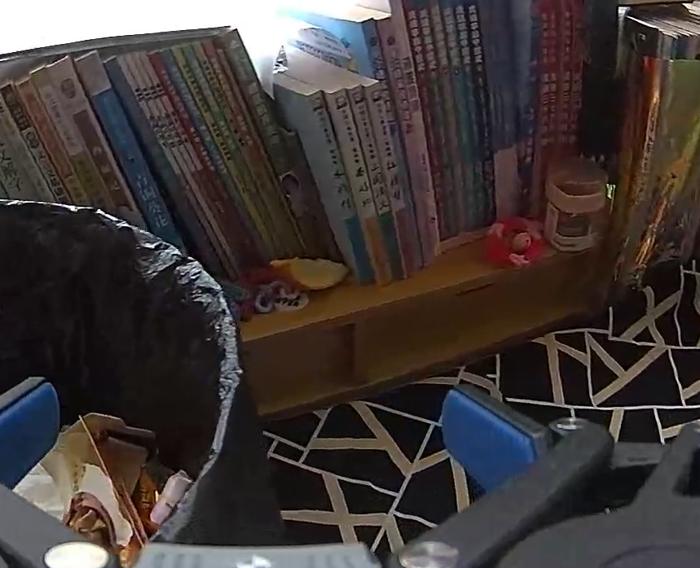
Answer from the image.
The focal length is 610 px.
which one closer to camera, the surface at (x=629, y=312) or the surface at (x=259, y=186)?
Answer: the surface at (x=259, y=186)
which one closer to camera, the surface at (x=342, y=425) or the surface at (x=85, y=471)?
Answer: the surface at (x=85, y=471)
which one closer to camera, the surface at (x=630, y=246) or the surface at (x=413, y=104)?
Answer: the surface at (x=413, y=104)
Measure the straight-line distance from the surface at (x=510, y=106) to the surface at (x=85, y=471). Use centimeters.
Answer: 41.8cm
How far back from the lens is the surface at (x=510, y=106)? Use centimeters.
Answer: 48.5cm
